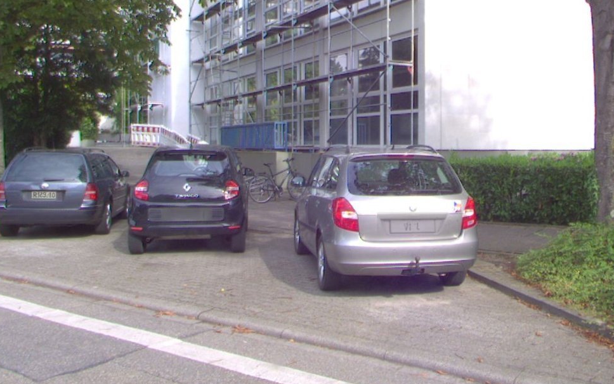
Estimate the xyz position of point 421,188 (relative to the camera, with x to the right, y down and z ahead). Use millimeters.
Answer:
(1477, -43, 7909)

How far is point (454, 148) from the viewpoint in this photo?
607 inches

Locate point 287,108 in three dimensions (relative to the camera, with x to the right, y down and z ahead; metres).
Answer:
(-0.78, -3.26, 25.32)

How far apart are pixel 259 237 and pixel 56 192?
3321 millimetres

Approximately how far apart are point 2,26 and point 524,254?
1110 centimetres

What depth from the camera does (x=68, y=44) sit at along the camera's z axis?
73.8 ft

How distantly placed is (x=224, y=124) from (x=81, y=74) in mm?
6495

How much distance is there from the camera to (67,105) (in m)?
21.0

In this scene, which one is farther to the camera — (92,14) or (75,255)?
(92,14)

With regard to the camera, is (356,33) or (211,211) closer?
(211,211)

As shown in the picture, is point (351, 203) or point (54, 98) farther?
point (54, 98)

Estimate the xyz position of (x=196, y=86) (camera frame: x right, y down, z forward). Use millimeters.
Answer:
(-5356, -5029, 31171)

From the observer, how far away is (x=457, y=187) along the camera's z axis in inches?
243

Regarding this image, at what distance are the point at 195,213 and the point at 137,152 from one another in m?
20.6

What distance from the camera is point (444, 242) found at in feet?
19.9

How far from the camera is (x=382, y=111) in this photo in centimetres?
1692

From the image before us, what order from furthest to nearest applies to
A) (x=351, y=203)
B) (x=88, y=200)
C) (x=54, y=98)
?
(x=54, y=98), (x=88, y=200), (x=351, y=203)

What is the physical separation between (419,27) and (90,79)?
11.1m

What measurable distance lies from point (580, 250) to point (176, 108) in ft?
87.0

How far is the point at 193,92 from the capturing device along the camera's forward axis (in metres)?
31.0

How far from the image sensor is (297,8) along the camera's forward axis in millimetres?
22246

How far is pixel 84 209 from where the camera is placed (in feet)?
34.5

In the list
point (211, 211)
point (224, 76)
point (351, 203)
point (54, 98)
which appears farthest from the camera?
point (224, 76)
